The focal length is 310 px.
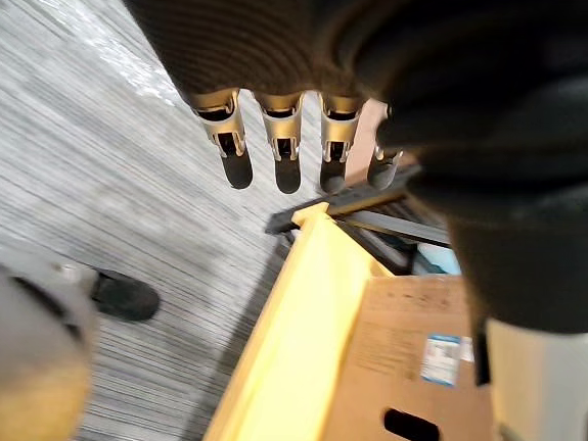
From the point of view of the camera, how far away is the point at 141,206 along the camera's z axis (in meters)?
0.557

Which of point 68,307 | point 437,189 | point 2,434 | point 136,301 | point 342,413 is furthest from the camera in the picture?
point 136,301

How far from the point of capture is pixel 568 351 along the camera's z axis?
1.98 inches

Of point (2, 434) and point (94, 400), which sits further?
point (94, 400)

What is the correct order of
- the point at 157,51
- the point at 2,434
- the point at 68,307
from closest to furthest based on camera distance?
the point at 157,51 → the point at 2,434 → the point at 68,307

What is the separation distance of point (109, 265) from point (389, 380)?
47.2cm

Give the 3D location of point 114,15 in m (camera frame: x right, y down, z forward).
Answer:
(-0.330, -0.376, 0.600)

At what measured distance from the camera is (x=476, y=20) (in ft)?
0.147

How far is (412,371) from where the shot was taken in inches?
15.97

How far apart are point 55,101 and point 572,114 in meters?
0.660

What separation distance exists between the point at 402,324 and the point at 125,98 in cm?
61.5

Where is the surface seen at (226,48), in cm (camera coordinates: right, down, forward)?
(-1.5, -3.9, 7.4)

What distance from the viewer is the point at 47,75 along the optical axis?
0.520m

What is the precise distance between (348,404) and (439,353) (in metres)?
0.159

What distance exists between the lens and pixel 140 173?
1.860 feet

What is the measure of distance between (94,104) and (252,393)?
0.535 metres

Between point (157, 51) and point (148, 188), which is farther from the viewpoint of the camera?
point (148, 188)

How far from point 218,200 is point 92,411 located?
0.406 m

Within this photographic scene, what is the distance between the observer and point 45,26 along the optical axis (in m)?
0.532

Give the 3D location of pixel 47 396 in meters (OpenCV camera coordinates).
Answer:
(-0.106, 0.076, 0.132)

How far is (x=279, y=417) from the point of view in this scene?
0.413 meters

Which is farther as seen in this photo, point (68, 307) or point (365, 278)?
point (365, 278)

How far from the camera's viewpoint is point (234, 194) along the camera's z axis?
66.4 centimetres
